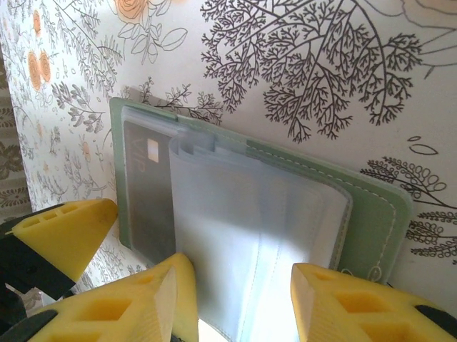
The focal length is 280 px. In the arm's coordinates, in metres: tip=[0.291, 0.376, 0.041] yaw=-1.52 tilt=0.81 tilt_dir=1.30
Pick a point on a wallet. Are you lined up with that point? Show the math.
Wallet: pixel (250, 206)
Where the gripper would land, going straight down: (260, 261)
Error right in the picture ≈ -0.003 m
Error up in the picture ≈ 0.021 m
Picture right, in the arm's axes = (cos(yaw), sin(yaw)) = (cos(-1.52), sin(-1.52)) = (0.051, -0.999)
Picture up, in the arm's axes = (-sin(yaw), cos(yaw)) = (0.999, 0.051)
Move = error right × picture right + error up × picture up = -0.003 × (0.051, -0.999) + 0.021 × (0.999, 0.051) = (0.021, 0.004) m
Goal = tip + move = (0.291, 0.376) + (0.021, 0.004) = (0.312, 0.380) m
Length of the move = √(0.021² + 0.004²) = 0.021 m
Lined up (within 0.02 m)? 0.021 ≥ 0.02, so no
